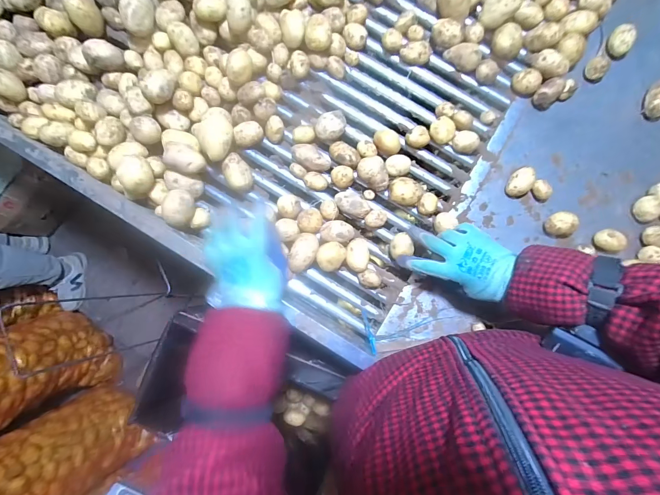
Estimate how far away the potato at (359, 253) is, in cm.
50.0
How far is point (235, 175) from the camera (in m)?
0.483
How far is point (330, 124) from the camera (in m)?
0.484
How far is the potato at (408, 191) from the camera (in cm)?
50.0
